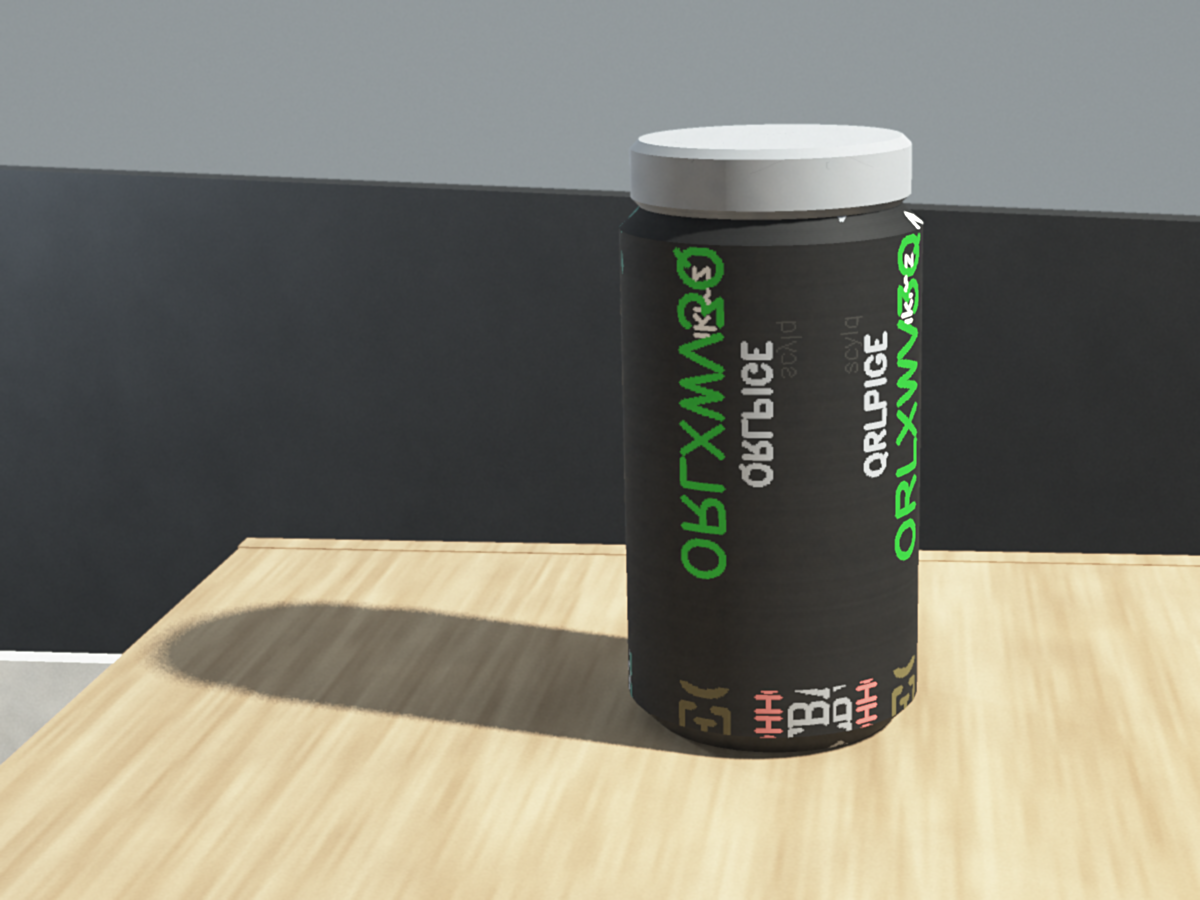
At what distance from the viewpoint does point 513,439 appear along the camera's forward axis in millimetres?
1083

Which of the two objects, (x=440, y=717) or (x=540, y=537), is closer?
(x=440, y=717)

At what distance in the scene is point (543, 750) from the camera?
0.487 metres

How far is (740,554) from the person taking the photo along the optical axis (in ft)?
1.531

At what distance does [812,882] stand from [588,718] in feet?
0.338

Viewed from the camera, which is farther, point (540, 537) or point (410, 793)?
point (540, 537)

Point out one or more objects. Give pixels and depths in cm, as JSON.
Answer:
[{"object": "jar", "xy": [772, 432], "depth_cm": 45.9}]

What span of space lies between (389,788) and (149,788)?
5.4 centimetres

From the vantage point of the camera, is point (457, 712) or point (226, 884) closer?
point (226, 884)

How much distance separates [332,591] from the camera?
0.611 metres

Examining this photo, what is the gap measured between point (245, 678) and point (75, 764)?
6.4cm

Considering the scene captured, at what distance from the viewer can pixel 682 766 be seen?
0.476 metres

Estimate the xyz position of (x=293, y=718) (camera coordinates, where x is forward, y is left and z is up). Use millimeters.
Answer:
(511, 74, -65)

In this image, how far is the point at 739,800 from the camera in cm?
45.6

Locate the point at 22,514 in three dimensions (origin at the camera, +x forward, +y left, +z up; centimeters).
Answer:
(127.1, 34.8, -3.9)

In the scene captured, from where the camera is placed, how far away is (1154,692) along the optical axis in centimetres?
51.5

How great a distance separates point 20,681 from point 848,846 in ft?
1.075

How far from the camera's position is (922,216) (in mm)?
948
